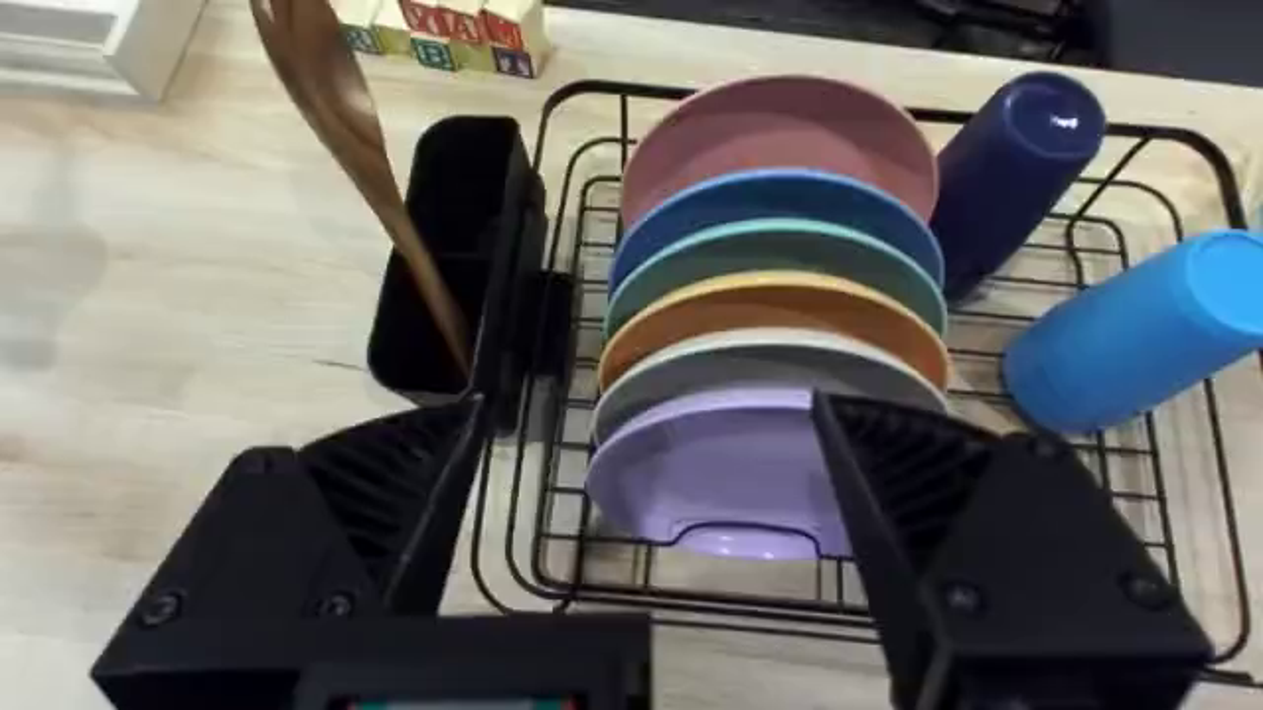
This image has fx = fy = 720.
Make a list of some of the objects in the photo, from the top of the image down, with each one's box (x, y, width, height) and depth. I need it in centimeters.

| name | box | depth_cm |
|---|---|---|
| wooden spoon | [251, 0, 219, 377] | 30.2 |
| wooden alphabet block | [483, 10, 40, 39] | 50.8 |
| wooden alphabet block | [412, 36, 46, 35] | 53.8 |
| wooden alphabet block | [450, 39, 47, 34] | 53.8 |
| wooden alphabet block | [491, 47, 44, 32] | 53.5 |
| dark blue cup | [929, 73, 178, 229] | 34.1 |
| pink plate | [622, 75, 315, 152] | 37.8 |
| black wire dish rack | [472, 81, 791, 607] | 42.2 |
| black utensil holder | [367, 116, 180, 316] | 43.5 |
| blue plate | [610, 168, 333, 124] | 32.8 |
| green plate | [604, 217, 343, 120] | 31.6 |
| light blue cup | [1003, 231, 260, 203] | 35.9 |
| orange plate | [598, 270, 351, 120] | 30.7 |
| gray plate | [592, 327, 355, 115] | 29.6 |
| purple plate | [586, 389, 265, 171] | 37.4 |

